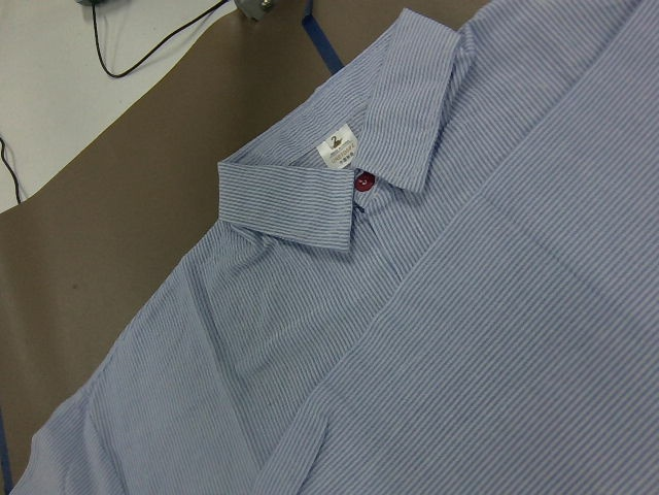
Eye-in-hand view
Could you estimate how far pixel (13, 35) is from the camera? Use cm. 73.8 cm
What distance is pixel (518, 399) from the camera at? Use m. 0.236 m
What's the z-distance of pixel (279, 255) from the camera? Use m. 0.318 m
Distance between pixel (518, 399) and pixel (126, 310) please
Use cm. 28.4 cm
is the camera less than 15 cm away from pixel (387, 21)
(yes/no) no
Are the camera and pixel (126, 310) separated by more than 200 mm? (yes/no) yes
